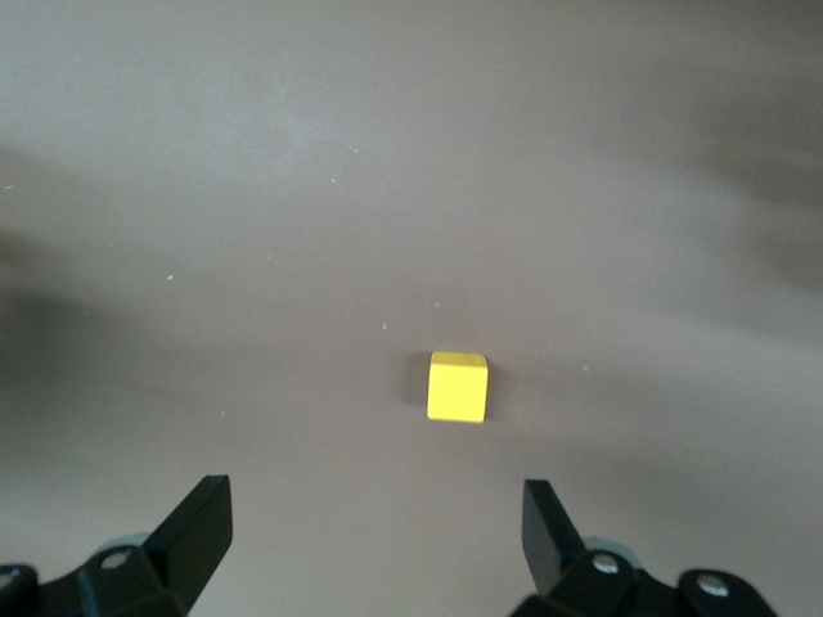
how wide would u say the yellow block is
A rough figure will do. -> Roughly 5 cm
